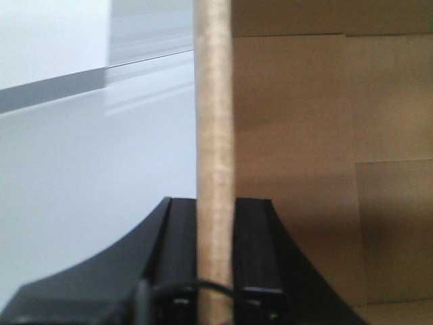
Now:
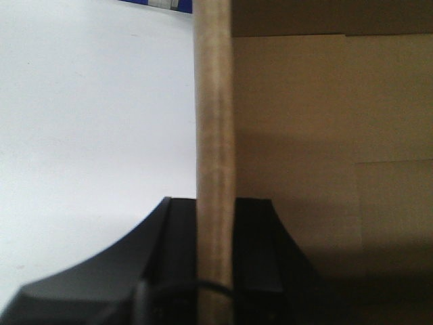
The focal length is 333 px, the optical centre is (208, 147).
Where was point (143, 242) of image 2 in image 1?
on the gripper
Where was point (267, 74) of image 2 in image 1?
[266, 76]
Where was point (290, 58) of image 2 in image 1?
[289, 59]
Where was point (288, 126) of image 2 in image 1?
[286, 126]
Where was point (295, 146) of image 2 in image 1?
[294, 147]
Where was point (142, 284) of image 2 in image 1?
on the gripper
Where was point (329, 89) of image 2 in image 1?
[327, 90]
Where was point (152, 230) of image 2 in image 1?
on the gripper
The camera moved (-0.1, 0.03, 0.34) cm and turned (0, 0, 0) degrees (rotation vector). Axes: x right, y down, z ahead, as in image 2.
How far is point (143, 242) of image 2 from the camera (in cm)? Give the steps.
In image 1: it moves with the camera, so can't triangulate
Depth by eye ≈ 8.0 cm
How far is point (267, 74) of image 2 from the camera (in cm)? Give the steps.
In image 1: (266, 76)
Lens distortion: small
Without the rotation = (266, 76) rotated by (0, 0, 0) degrees = (266, 76)
Parallax in y = 76 - 74 = 2 px, too small to triangulate
Depth by eye ≈ 32.2 cm
